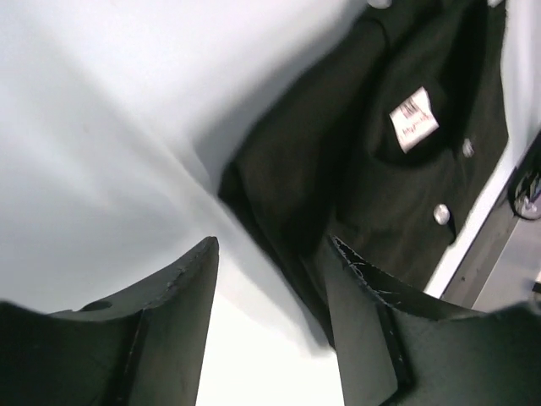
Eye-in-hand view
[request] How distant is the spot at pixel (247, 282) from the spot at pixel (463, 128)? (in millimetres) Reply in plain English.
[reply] Straight-line distance, the spot at pixel (463, 128) to the spot at pixel (247, 282): 179mm.
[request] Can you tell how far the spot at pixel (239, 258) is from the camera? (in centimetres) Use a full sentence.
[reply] The range from the camera to the spot at pixel (239, 258) is 18.2cm.
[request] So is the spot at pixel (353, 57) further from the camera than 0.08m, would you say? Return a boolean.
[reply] true
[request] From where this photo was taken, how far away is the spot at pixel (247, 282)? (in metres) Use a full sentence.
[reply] The spot at pixel (247, 282) appears at a camera distance of 0.190m.
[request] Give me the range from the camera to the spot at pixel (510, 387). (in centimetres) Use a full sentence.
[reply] Relative to the camera, the spot at pixel (510, 387) sits at a depth of 3.8cm.
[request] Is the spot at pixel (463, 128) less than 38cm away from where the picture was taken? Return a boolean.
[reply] true
